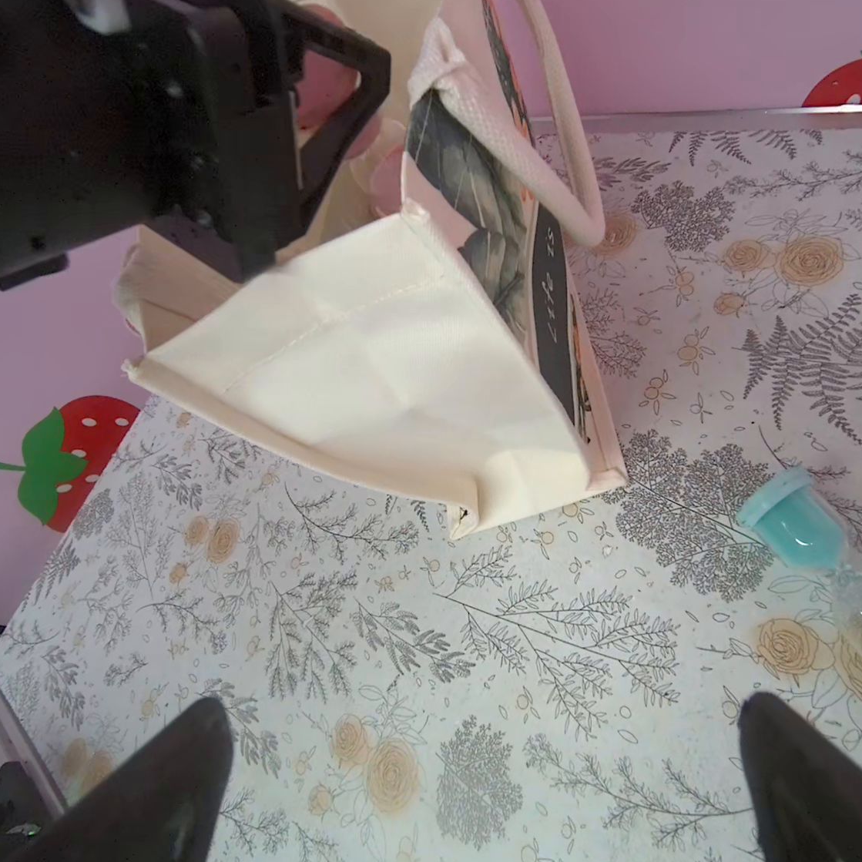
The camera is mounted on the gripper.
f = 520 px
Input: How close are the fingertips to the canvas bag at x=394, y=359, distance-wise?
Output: around 141 millimetres
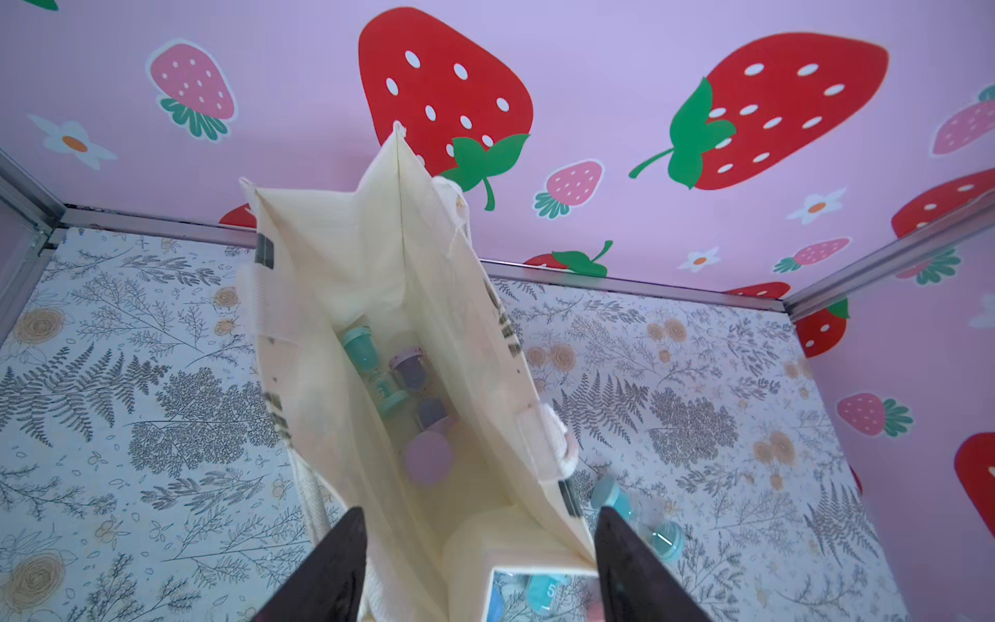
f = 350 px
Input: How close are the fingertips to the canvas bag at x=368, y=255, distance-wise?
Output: around 248 millimetres
